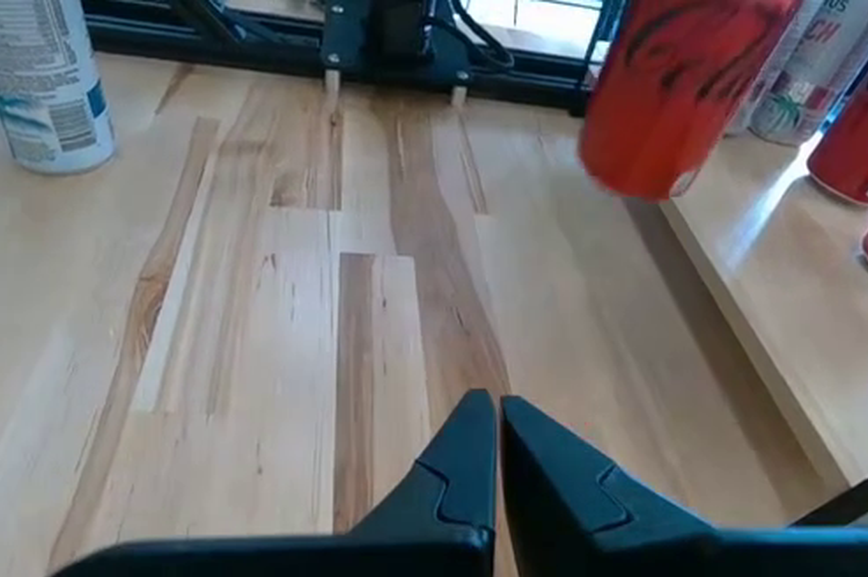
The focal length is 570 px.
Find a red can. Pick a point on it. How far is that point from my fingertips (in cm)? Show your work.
Where the fingertips would meet: at (510, 415), depth ~ 10.9 cm
Red can: at (692, 50), depth ~ 23.0 cm
Ahead = object depth - fingertip depth = 23.0 - 10.9 = 12.1 cm
Right of the fingertips ~ 8.6 cm
Down from the fingertips ~ -12.7 cm
Straight-line distance = sqrt(ahead**2 + right**2 + down**2) = sqrt(12.1**2 + 8.6**2 + (-12.7)**2) = 19.5 cm
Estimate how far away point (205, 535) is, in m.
0.216
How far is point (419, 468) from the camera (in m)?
0.072
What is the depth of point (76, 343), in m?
0.263
